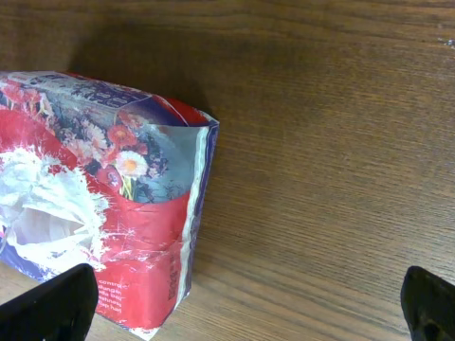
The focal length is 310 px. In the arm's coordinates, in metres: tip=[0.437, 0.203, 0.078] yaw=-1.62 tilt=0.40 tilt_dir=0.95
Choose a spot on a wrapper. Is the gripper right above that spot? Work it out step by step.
Wrapper: pixel (97, 148)
Where the gripper would land: (297, 201)
Offset right in the picture ~ -0.081 m
Offset up in the picture ~ 0.034 m
Picture right, in the arm's axes = (cos(yaw), sin(yaw)) = (cos(-1.62), sin(-1.62)) = (-0.049, -0.999)
Picture up, in the arm's axes = (-sin(yaw), cos(yaw)) = (0.999, -0.049)
Move = offset right * picture right + offset up * picture up = -0.081 * (-0.049, -0.999) + 0.034 * (0.999, -0.049) = (0.038, 0.079) m
Target = tip + move = (0.437, 0.203) + (0.038, 0.079) = (0.475, 0.282) m
Length of the move = sqrt(0.038**2 + 0.079**2) = 0.088 m
Lined up (within 0.02 m)? 0.088 >= 0.02, so no
